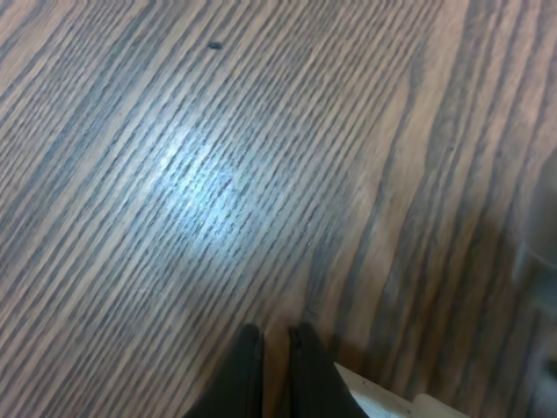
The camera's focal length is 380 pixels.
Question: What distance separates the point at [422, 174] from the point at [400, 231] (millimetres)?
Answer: 21

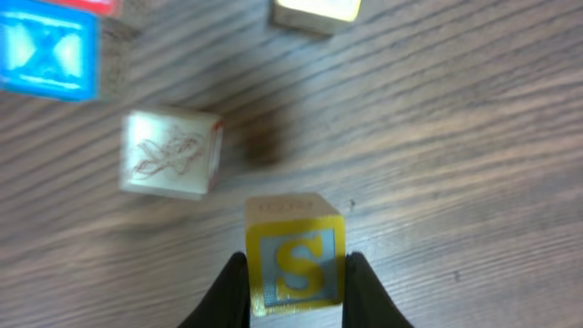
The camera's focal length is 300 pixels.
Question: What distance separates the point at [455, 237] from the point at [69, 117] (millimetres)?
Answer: 212

